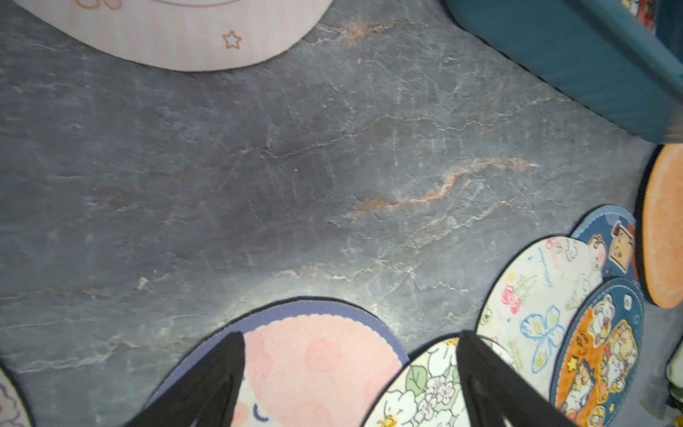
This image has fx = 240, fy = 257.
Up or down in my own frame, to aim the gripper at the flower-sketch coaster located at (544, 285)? down
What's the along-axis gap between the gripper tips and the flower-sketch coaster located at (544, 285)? 10.7 cm
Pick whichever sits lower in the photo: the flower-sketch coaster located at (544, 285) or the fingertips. the fingertips
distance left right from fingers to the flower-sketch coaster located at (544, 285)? right: 18.8 cm
